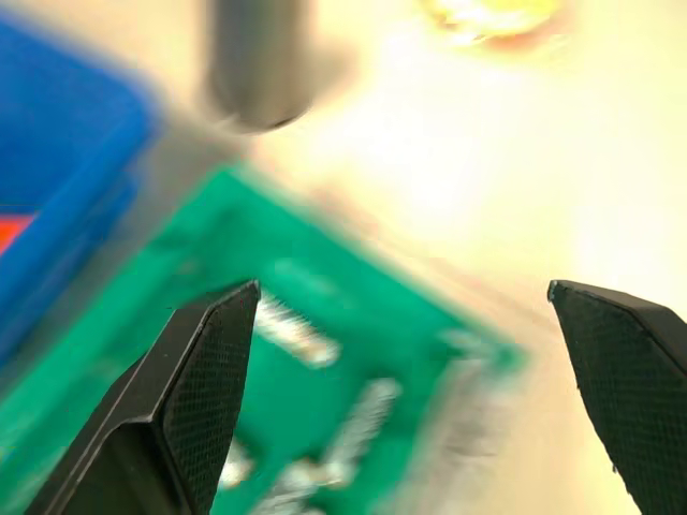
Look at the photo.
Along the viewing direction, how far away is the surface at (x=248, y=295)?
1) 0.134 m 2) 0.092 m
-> 2
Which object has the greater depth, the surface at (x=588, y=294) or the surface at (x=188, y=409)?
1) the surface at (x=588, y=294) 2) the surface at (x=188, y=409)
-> 1
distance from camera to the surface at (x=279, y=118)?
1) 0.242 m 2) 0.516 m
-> 1
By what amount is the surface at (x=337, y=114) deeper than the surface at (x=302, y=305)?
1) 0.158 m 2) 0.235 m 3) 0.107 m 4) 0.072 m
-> 4
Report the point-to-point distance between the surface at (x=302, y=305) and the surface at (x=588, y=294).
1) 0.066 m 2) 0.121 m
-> 2
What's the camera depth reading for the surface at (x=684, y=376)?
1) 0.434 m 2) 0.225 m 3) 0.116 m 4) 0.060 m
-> 4
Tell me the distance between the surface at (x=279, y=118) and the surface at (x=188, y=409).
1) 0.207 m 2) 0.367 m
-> 1
